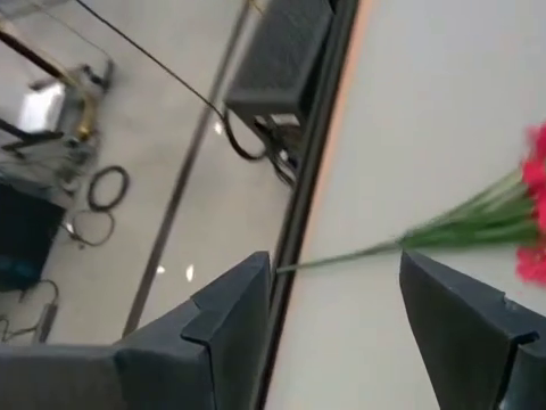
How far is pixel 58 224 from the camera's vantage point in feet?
7.167

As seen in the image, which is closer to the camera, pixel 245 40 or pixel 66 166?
pixel 245 40

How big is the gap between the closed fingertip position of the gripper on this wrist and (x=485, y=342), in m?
0.050

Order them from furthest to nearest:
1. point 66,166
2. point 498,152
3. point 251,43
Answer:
point 66,166
point 251,43
point 498,152

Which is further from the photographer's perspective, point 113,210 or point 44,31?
point 44,31

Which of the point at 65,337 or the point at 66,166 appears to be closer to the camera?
the point at 65,337

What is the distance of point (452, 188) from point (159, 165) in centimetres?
181.9

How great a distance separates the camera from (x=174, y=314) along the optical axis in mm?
69

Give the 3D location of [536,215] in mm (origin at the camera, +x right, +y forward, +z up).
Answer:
(206, 269, -8)

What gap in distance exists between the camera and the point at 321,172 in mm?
410

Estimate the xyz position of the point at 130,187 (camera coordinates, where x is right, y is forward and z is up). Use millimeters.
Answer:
(-749, 2026, 93)

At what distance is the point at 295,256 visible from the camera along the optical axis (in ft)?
1.249

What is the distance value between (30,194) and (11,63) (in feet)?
5.673

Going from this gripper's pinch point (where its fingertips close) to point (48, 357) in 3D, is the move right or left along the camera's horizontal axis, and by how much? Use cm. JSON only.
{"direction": "left", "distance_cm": 4.2}

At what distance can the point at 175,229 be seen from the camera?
1.739 metres

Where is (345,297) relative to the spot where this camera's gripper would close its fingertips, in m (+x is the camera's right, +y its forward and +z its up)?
(0.048, 0.233, -0.067)

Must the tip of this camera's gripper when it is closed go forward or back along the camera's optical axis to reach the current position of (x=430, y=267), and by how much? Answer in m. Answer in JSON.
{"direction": "back", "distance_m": 0.022}

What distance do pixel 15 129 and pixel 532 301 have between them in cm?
289.3

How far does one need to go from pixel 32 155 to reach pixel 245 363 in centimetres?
297.4

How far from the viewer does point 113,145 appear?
7.434ft

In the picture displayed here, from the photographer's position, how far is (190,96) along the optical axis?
2.088 meters

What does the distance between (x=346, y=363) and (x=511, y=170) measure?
0.226m

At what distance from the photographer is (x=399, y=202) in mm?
350

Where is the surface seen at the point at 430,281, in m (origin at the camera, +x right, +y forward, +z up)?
(0.036, 0.082, -0.018)

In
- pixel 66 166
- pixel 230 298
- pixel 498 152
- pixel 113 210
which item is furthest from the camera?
pixel 66 166

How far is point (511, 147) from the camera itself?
31.7cm

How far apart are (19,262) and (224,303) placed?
2.356 metres
